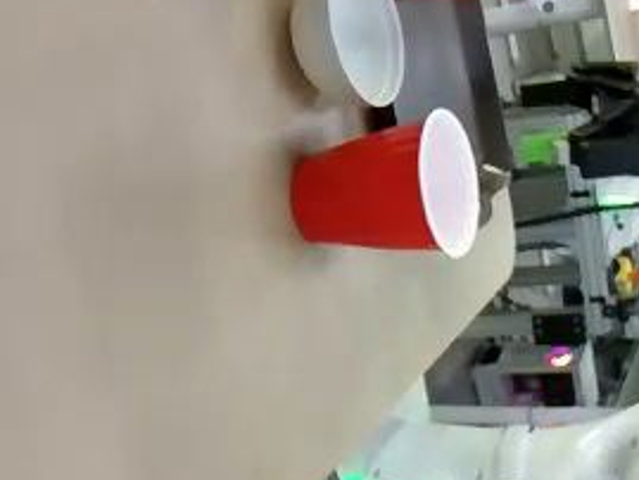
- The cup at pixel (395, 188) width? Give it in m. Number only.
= 0.078
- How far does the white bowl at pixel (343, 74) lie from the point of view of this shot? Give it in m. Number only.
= 0.565
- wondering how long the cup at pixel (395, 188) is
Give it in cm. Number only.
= 12.7
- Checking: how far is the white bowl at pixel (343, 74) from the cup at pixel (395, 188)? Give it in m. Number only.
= 0.092
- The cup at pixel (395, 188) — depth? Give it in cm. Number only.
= 53.4
